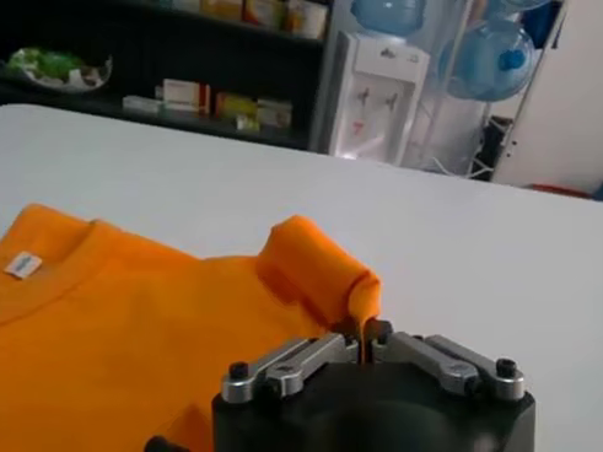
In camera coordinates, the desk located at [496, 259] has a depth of 40.9 centimeters.
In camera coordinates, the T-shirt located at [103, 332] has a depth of 27.2 centimeters.
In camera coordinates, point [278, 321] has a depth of 27.4 centimeters.
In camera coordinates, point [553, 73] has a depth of 175.5 centimeters.
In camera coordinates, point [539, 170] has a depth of 199.9 centimeters.
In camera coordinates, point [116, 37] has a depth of 168.5 centimeters.
